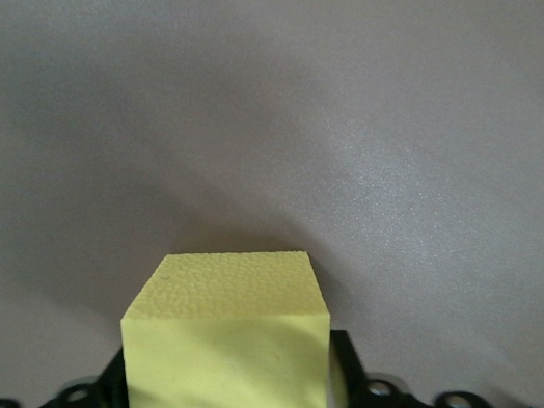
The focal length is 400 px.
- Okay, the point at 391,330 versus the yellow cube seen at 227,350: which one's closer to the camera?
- The yellow cube seen at 227,350.
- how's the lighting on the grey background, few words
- Uneven, with soft shadows and a bright patch
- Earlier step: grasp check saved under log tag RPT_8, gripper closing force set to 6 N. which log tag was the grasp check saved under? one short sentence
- The grasp check was saved under log tag RPT_8.
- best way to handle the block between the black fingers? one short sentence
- Grip it gently by its opposite sides, since it looks like soft foam.
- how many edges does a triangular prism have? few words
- Nine edges
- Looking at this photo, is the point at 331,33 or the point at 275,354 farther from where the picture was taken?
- The point at 331,33.
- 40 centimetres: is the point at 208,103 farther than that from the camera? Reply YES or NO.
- NO.
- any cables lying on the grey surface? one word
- No
